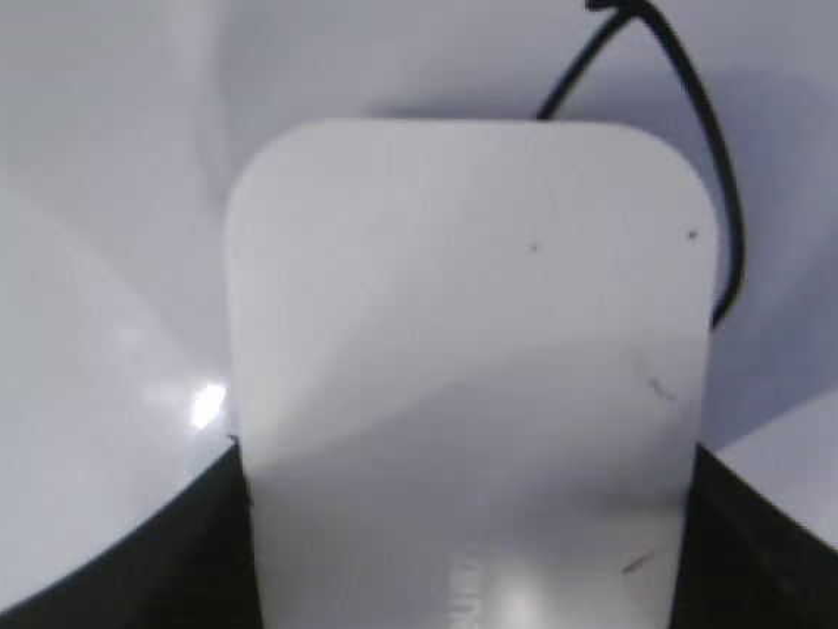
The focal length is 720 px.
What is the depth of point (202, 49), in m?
0.117
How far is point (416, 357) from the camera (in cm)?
9.7
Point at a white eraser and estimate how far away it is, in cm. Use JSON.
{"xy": [466, 369], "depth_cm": 9.7}
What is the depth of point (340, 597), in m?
0.104
